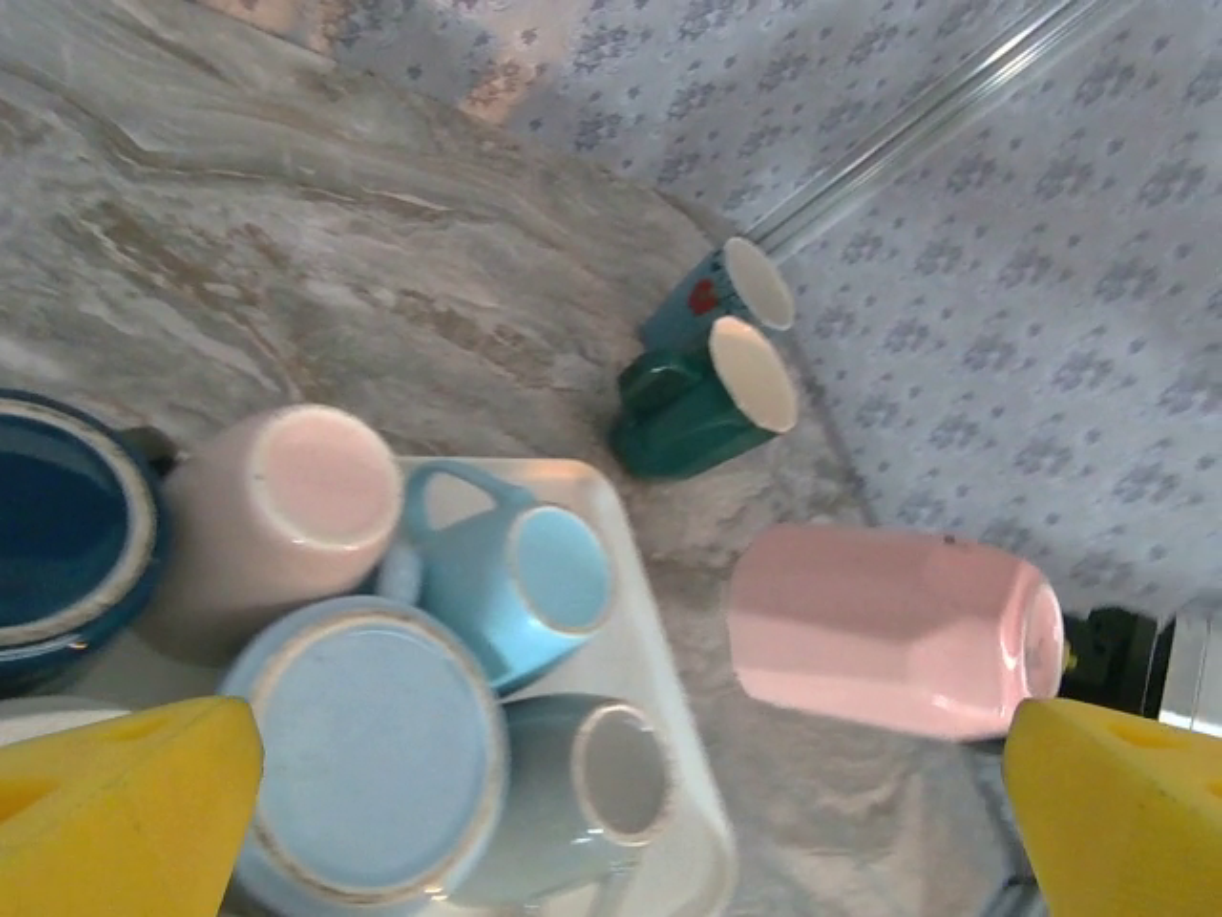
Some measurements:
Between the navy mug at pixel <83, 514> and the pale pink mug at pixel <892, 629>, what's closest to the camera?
the navy mug
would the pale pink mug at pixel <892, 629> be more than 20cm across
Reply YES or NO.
NO
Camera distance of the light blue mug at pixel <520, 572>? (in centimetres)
28.8cm
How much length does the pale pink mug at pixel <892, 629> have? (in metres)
0.125m
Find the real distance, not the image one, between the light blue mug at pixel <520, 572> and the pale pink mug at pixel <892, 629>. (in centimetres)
14.0cm
